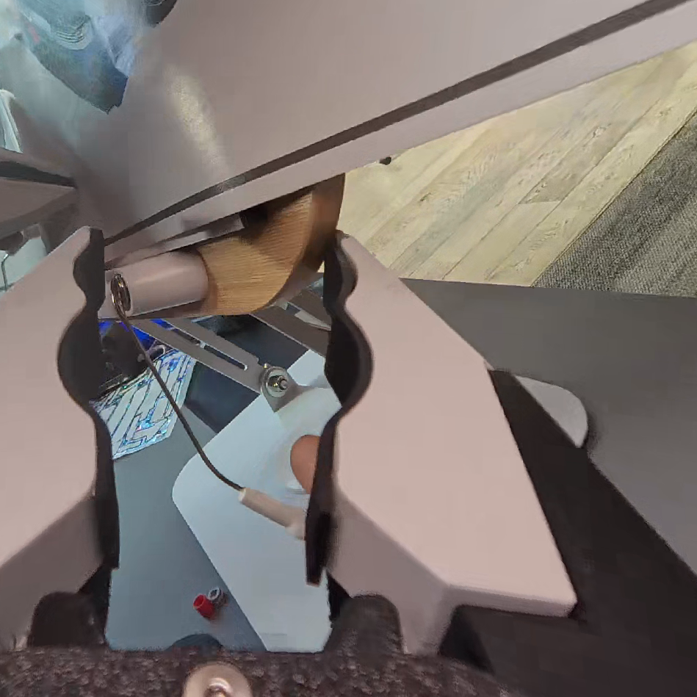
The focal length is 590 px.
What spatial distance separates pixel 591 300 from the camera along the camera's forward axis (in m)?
0.331

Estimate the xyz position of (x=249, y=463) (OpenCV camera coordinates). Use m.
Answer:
(-0.064, 0.069, 0.371)

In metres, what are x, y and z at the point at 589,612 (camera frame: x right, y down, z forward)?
(0.023, 0.026, 0.070)

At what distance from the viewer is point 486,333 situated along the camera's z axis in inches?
13.99

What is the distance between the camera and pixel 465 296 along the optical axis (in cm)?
40.0

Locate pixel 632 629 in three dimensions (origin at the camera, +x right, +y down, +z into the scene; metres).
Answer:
(0.027, 0.027, 0.069)

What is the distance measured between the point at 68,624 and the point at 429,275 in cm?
198.3

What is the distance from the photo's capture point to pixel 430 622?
0.072 m

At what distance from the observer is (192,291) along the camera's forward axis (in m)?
0.151

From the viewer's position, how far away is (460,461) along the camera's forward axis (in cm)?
8.3

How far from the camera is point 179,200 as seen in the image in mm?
146

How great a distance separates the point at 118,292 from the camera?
0.152 m

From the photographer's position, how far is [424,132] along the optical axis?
0.099 meters
